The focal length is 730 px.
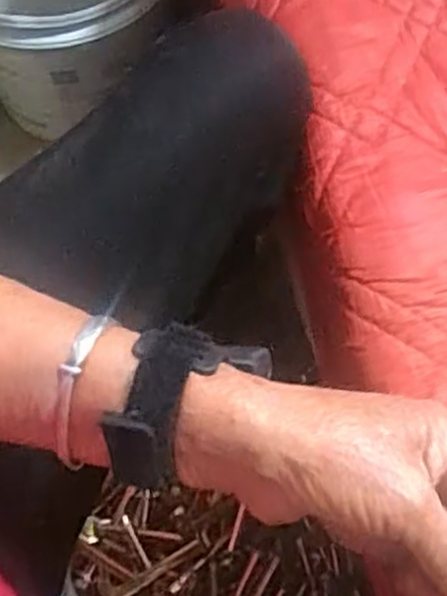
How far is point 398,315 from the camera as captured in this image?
16.11 inches

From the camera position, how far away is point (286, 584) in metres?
0.633

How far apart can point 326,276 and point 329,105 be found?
0.362 ft

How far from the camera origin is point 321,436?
282 mm

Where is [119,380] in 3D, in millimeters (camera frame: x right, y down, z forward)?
(-40, 31, 299)

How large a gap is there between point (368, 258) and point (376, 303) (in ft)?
0.086

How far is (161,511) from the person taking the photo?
681 mm

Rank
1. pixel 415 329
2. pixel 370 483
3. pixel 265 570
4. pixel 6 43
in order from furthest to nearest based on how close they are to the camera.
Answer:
pixel 6 43 → pixel 265 570 → pixel 415 329 → pixel 370 483

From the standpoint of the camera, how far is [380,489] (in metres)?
0.273

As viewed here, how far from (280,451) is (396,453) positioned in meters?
0.044

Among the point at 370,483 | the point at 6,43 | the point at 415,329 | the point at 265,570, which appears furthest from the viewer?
the point at 6,43

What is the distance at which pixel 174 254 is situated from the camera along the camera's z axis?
428mm

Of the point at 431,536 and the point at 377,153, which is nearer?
the point at 431,536

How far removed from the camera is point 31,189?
0.402 m

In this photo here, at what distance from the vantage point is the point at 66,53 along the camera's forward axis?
727 millimetres

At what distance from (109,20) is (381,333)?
0.472 metres

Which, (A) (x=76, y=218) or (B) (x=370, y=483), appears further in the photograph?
(A) (x=76, y=218)

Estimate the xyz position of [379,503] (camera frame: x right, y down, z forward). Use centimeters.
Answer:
(5.7, 7.2, 27.4)

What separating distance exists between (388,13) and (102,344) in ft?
1.036

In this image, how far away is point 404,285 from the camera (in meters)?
0.411

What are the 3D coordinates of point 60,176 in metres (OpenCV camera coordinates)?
(-0.089, -0.068, 0.401)

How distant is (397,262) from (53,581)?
10.67 inches

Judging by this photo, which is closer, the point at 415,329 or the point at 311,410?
the point at 311,410
